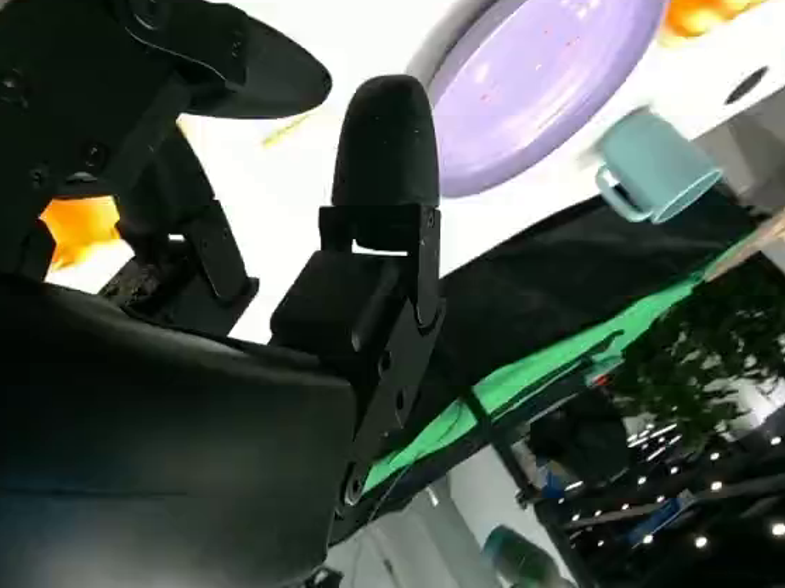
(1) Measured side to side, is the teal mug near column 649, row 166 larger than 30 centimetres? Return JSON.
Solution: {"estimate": false}
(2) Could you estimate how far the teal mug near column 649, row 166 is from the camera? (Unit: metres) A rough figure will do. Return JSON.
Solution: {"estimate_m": 0.53}
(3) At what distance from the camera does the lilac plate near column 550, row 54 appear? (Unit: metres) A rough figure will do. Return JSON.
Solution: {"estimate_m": 0.37}
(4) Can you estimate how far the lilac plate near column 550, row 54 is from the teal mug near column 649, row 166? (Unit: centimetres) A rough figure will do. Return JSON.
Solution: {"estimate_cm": 22}
